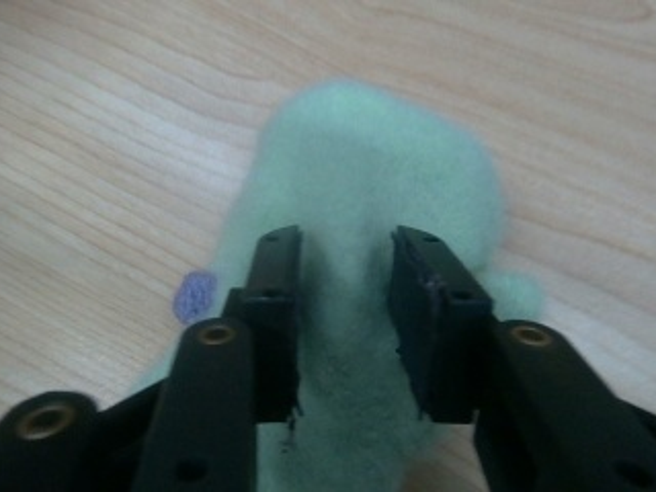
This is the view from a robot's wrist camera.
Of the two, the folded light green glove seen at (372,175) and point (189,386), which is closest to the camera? Point (189,386)
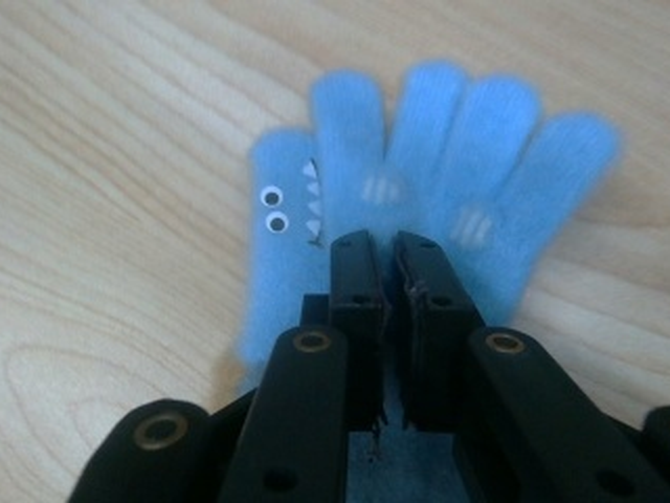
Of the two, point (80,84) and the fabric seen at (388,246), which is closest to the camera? The fabric seen at (388,246)
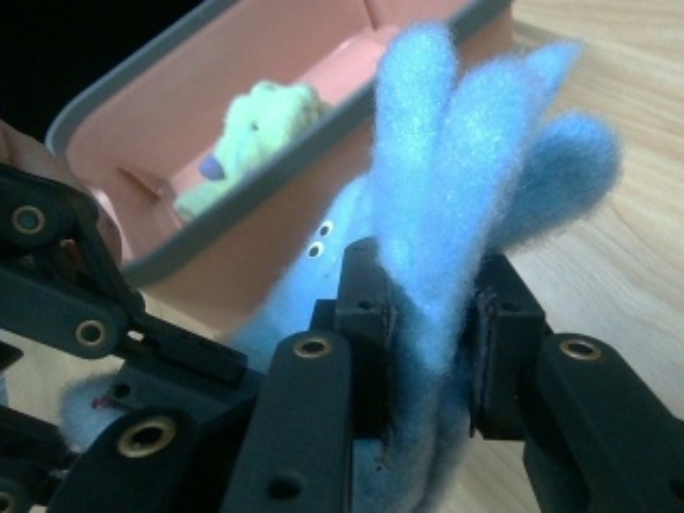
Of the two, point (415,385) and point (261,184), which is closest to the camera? Point (415,385)
